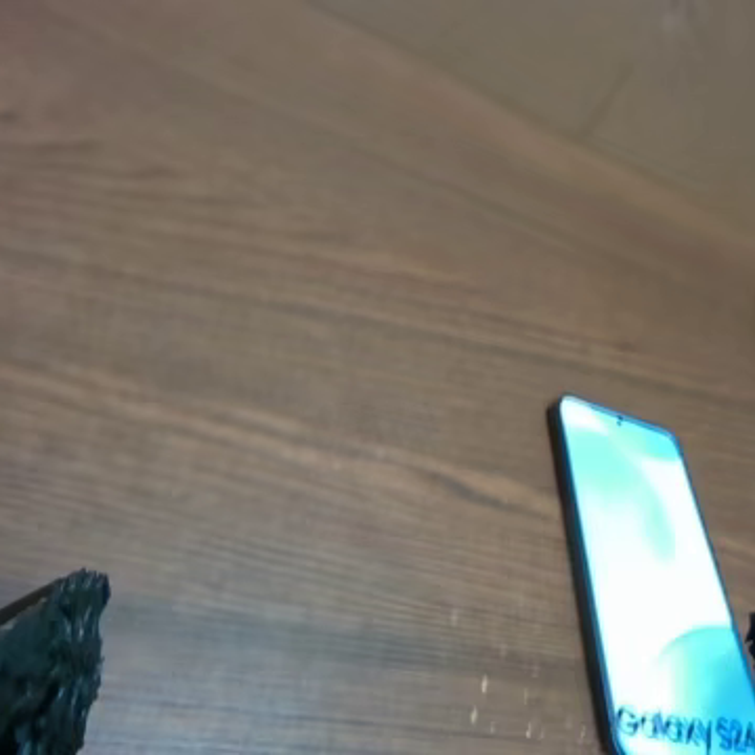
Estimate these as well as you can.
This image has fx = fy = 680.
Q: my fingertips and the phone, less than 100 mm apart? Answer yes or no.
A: no
